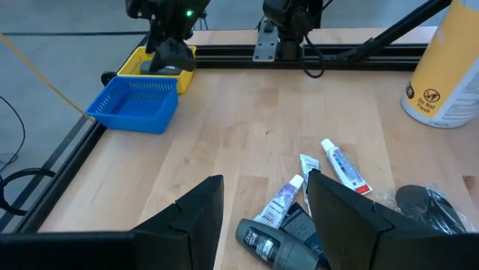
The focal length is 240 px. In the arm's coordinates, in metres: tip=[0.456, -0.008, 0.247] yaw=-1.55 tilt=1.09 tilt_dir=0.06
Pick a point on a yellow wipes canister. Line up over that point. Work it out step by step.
Yellow wipes canister: at (445, 67)
Where the gripper would land: below the picture
Gap right in the picture ≈ 0.274 m
Gap up in the picture ≈ 0.246 m
Picture right, in the arm's axes = (cos(yaw), sin(yaw)) = (cos(-1.55), sin(-1.55)) = (0.021, -1.000)
Picture up, in the arm's axes = (-sin(yaw), cos(yaw)) = (1.000, 0.021)
Move = gap right * picture right + gap up * picture up = 0.274 * (0.021, -1.000) + 0.246 * (1.000, 0.021) = (0.252, -0.269) m
Goal = tip + move = (0.456, -0.008) + (0.252, -0.269) = (0.708, -0.277) m
Length of the move = sqrt(0.252^2 + (-0.269)^2) = 0.369 m
Lined up before moving (within 0.02 m)? 0.369 >= 0.02, so no
